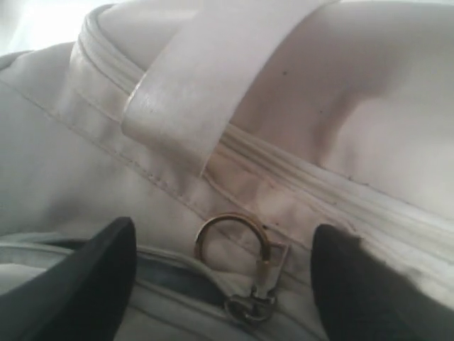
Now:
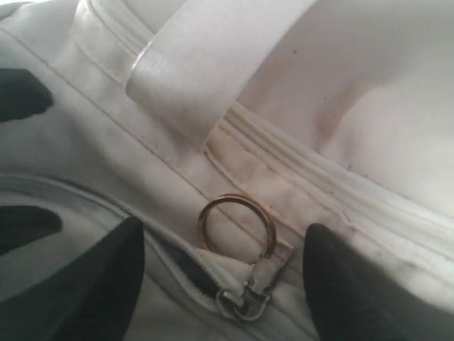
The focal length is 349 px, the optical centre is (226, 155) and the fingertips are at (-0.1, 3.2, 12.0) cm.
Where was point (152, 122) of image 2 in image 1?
[151, 155]
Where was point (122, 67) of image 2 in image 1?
[118, 106]
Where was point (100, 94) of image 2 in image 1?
[100, 135]
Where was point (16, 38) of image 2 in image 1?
[15, 88]
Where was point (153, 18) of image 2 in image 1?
[143, 56]
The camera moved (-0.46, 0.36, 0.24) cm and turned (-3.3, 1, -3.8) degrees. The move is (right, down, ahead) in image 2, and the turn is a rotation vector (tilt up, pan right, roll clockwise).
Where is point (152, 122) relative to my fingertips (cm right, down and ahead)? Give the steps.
In image 1: (151, 155)
Lens distortion: small
Without the rotation = (151, 155) rotated by (3.3, -1, 3.8) degrees = (145, 130)
Disparity in y = 130 - 122 = 8 px, too small to triangulate
Depth by eye ≈ 12.9 cm
Right of the camera = (x - centre x) · depth / focal length = (152 - 226) · 12.9 / 349 = -2.7 cm
Down from the camera = (y - centre y) · depth / focal length = (122 - 155) · 12.9 / 349 = -1.2 cm
From the fingertips = (right, down, depth) - fingertips = (-2.7, -1.2, 12.9) - (-0.1, 3.2, 12.0) = (-2.6, -4.4, 0.9) cm
Between the fingers? no
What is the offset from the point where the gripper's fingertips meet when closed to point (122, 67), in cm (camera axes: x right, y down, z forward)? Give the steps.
In image 1: (118, 106)
Lens distortion: small
Without the rotation = (118, 106) rotated by (3.3, -1, 3.8) degrees = (114, 78)
Disparity in y = 78 - 67 = 11 px
Pixels from centre = 78 - 155 = -77 px
Depth = (focal length · move down - pixels from centre · move ahead) / disparity = (349 · 0.36 - (-77) · 0.24) / 11 = (125.64 - (-18.48)) / 11 = 144.12 / 11 = 13.1 cm
Right of the camera = (x - centre x) · depth / focal length = (122 - 226) · 13.1 / 349 = -3.9 cm
Down from the camera = (y - centre y) · depth / focal length = (67 - 155) · 13.1 / 349 = -3.3 cm
From the fingertips = (right, down, depth) - fingertips = (-3.9, -3.3, 13.1) - (-0.1, 3.2, 12.0) = (-3.8, -6.5, 1.1) cm
Between the fingers? no
